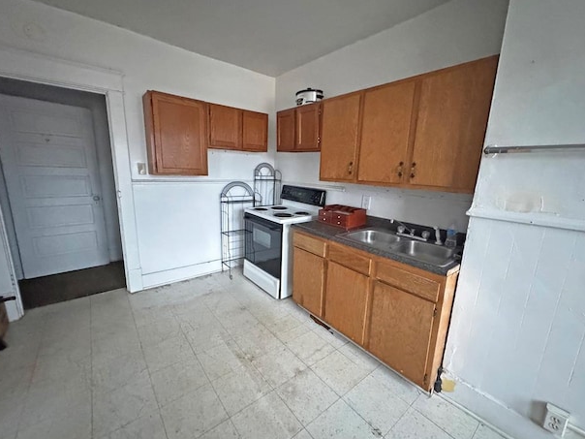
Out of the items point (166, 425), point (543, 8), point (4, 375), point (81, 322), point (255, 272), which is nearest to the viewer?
point (543, 8)

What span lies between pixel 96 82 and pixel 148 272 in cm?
193

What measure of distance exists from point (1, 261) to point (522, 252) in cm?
379

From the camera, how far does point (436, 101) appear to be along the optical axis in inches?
62.4

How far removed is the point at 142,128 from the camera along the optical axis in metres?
2.60

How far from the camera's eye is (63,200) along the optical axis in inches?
126

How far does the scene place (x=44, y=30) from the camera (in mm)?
2075

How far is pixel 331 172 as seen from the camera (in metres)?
2.32

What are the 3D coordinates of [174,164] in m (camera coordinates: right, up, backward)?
(-1.20, 0.56, -2.58)

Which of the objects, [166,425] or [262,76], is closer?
[166,425]

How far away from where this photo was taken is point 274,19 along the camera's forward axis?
2076 mm

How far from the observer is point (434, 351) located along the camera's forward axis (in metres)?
1.47

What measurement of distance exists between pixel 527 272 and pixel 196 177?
3.04m

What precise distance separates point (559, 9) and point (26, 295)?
463 centimetres

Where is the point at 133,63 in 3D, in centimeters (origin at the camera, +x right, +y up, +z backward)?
(-155, 152, -247)

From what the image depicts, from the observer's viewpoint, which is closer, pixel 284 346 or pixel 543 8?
pixel 543 8

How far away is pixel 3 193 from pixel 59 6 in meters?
2.13

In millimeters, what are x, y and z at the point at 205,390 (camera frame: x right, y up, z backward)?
(-559, -1106, -1604)

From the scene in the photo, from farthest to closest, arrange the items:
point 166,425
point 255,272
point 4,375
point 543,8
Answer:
point 255,272 → point 4,375 → point 166,425 → point 543,8

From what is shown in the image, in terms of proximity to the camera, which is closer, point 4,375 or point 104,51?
point 4,375

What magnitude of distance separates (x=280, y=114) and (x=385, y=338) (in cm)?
252

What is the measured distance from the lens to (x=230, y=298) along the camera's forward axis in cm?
271

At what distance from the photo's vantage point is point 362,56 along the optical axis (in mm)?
2329
